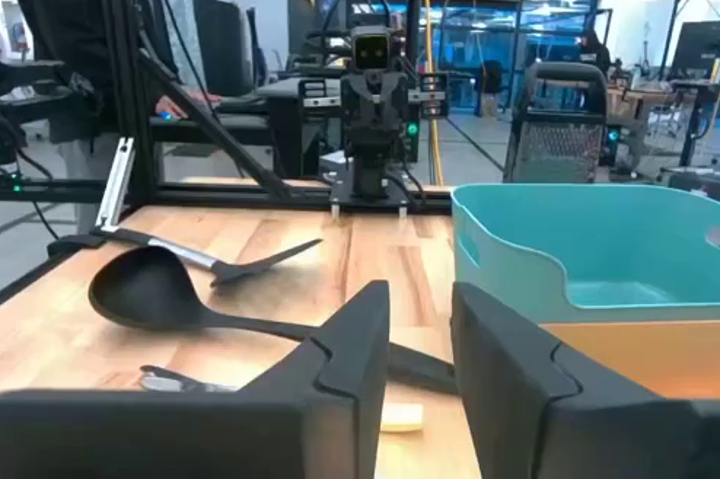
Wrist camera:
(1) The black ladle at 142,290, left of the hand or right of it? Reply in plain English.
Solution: Hmm, left.
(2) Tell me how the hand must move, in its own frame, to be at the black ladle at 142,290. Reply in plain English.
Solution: You'd move 22.5 cm to the left, 15.0 cm down and 27.5 cm forward.
